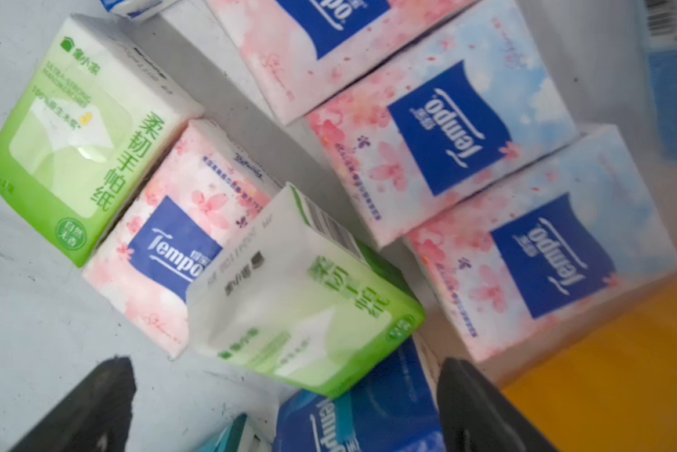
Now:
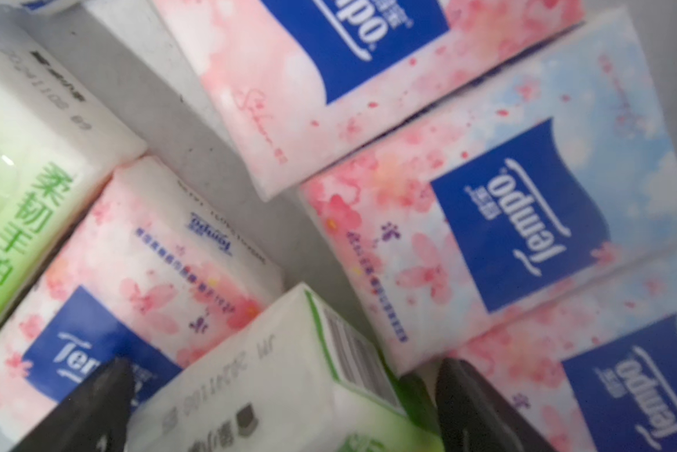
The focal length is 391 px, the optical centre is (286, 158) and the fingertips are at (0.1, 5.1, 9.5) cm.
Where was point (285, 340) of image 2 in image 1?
[278, 213]
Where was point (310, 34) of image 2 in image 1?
[305, 17]
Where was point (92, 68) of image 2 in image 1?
[167, 58]
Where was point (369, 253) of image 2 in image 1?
[350, 157]
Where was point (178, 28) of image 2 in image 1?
[224, 19]
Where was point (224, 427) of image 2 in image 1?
[245, 268]
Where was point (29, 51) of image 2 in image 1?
[132, 47]
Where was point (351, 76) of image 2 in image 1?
[332, 41]
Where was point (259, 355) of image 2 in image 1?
[263, 226]
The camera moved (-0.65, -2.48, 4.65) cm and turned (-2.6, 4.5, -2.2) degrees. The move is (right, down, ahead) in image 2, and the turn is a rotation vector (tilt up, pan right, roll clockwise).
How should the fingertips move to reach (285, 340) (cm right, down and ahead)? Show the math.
Same point in image 1: (278, 213)
Lens distortion: small
With the camera's turn undone = (278, 213) rotated by (2.6, -4.5, 2.2) degrees = (246, 194)
Parallax in y = 194 - 340 = -146 px
Pixels from centre = 194 - 158 = 36 px
Depth = (focal length * move down - pixels from centre * move ahead) / parallax = (391 * (-2.48) - 36 * 4.65) / (-146) = (-969.68 - 167.4) / (-146) = -1137.08 / (-146) = 7.8 cm
Right of the camera ~ 0.0 cm
Down from the camera ~ 3.4 cm
Offset = (right, down, depth) - fingertips = (0.0, 3.4, 7.8) - (0.1, 5.1, 9.5) = (-0.1, -1.7, -1.7) cm
Would closing now pinch that exact spot? no
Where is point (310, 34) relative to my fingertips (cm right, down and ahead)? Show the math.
Same point in image 1: (305, 17)
Lens distortion: small, but non-square pixels can throw off triangulation
Depth ~ 7.6 cm
Right of the camera ~ 0.5 cm
Down from the camera ~ -2.2 cm
Offset = (right, down, depth) - fingertips = (0.5, -2.2, 7.6) - (0.1, 5.1, 9.5) = (0.4, -7.3, -1.9) cm
Would closing now pinch that exact spot? no
